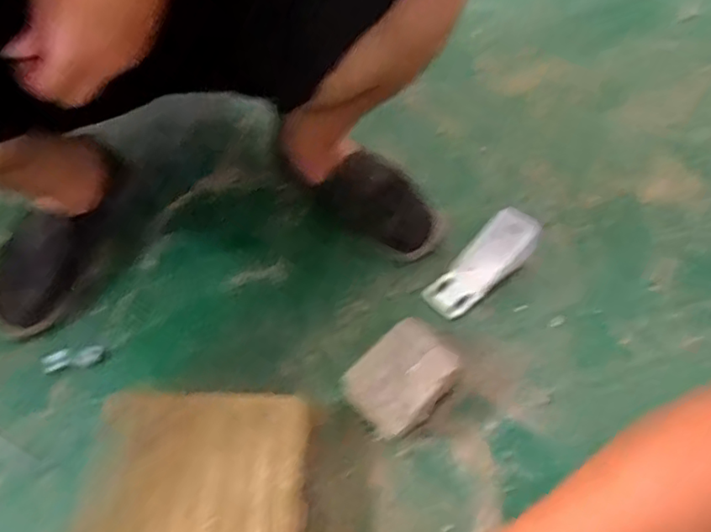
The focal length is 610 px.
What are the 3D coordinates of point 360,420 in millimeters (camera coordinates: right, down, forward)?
(6, 160, 625)

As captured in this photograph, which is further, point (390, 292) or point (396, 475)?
point (390, 292)

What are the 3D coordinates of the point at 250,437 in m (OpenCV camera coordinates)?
(-0.097, 0.157, 0.556)

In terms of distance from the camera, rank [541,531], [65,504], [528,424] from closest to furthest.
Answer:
[541,531] < [65,504] < [528,424]

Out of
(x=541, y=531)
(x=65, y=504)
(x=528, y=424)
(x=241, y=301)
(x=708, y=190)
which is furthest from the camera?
(x=708, y=190)

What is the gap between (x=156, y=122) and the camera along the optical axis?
80.4 cm

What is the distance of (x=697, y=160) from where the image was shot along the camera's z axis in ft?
2.729

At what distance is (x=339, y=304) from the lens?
2.297ft

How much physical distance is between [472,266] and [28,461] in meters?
0.515

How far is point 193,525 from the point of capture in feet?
1.707

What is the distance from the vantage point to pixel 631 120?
903 millimetres

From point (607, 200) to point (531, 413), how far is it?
1.005 feet

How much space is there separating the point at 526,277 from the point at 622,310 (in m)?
0.113

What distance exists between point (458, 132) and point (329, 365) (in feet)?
1.211

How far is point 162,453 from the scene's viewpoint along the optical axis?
55.3 cm

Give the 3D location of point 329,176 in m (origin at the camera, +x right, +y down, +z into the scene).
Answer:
(-0.032, -0.108, 0.733)

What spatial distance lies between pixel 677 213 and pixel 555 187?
5.89 inches

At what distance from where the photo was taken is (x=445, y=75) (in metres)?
0.907

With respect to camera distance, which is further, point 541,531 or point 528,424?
point 528,424

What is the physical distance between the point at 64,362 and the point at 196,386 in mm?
147

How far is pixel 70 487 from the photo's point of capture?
1.909 feet

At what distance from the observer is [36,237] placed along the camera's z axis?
69.1 centimetres

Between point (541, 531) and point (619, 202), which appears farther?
point (619, 202)
